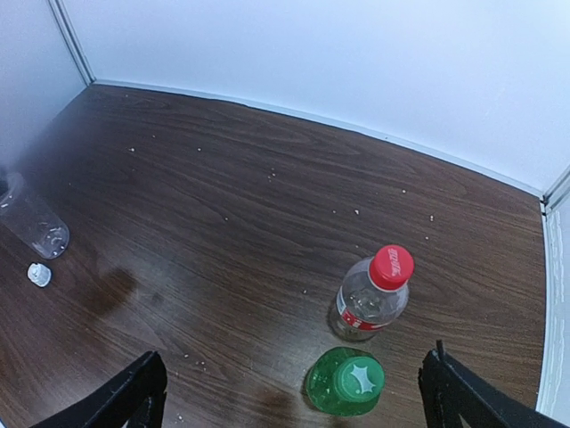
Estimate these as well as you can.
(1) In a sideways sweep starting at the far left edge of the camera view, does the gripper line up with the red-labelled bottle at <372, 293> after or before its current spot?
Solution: after
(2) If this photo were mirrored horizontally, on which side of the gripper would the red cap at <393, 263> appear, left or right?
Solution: left
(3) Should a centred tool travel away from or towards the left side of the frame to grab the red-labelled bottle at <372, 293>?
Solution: away from
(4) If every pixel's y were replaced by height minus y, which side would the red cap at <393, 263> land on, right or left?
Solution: right
